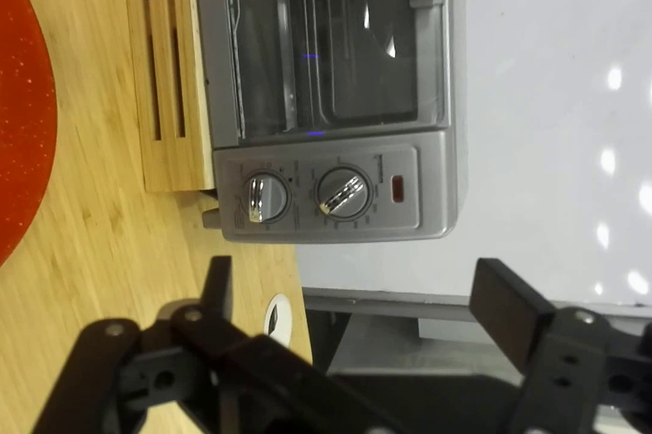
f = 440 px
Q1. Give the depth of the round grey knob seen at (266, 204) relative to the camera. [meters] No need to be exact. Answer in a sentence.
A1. The distance between the lens and the round grey knob seen at (266, 204) is 0.34 meters.

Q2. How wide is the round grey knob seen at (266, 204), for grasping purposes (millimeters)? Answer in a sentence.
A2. Width-wise, the round grey knob seen at (266, 204) comes in at 30 millimeters.

